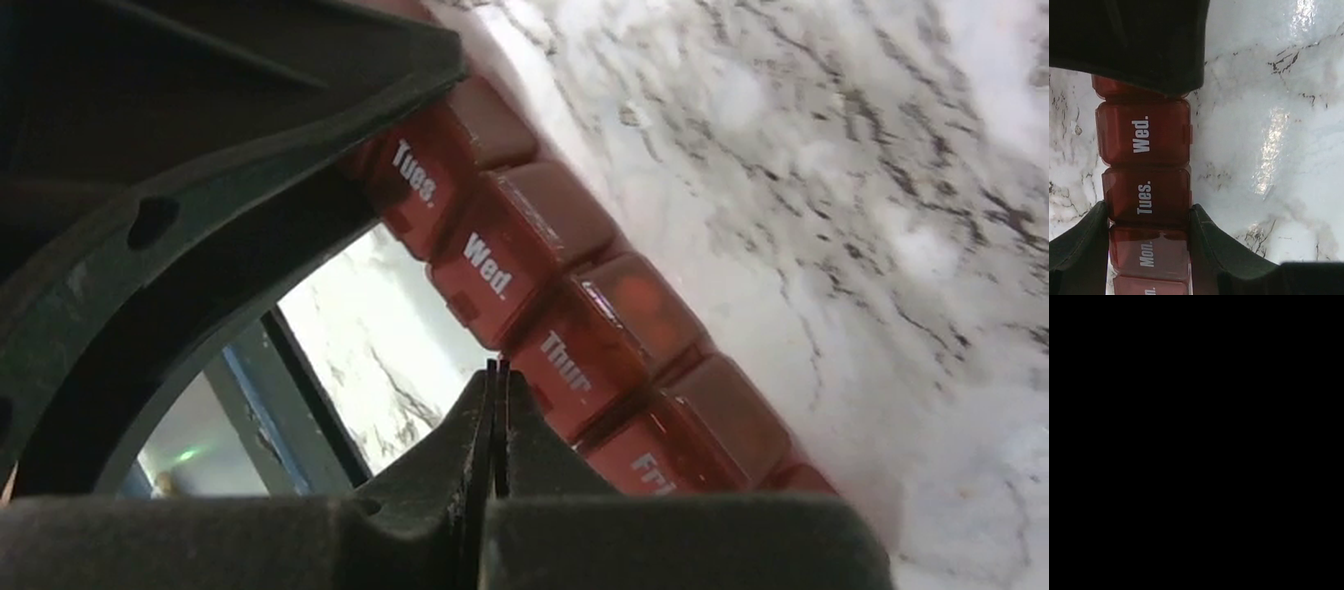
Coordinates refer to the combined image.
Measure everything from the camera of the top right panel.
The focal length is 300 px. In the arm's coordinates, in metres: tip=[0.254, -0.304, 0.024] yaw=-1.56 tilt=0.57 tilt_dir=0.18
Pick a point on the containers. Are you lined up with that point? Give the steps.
Containers: at (1145, 134)
Going straight down, the gripper lands at: (1152, 209)
Offset right in the picture ≈ 0.000 m
Offset up in the picture ≈ 0.041 m
Picture right, in the arm's axes = (cos(yaw), sin(yaw)) = (cos(-1.56), sin(-1.56)) = (0.011, -1.000)
Picture up, in the arm's axes = (-sin(yaw), cos(yaw)) = (1.000, 0.011)
Move = offset right · picture right + offset up · picture up = 0.000 · (0.011, -1.000) + 0.041 · (1.000, 0.011) = (0.041, 0.000) m
New position = tip + move = (0.254, -0.304) + (0.041, 0.000) = (0.295, -0.304) m
Length of the move = √(0.041² + 0.000²) = 0.041 m
Lined up (within 0.02 m)? 0.041 ≥ 0.02, so no
